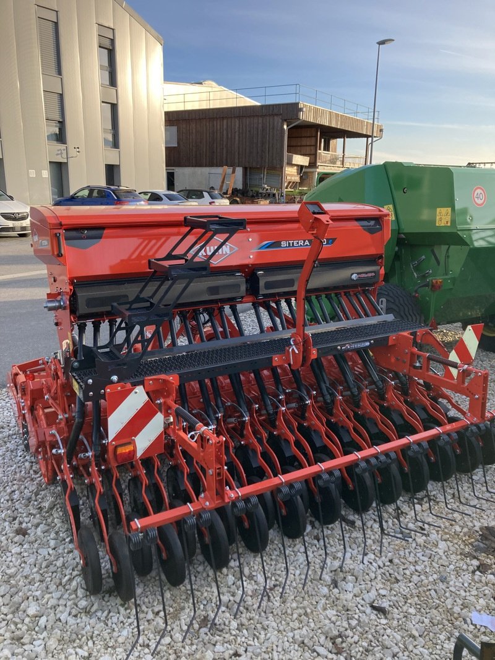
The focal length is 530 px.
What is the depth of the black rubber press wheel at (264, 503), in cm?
297.1
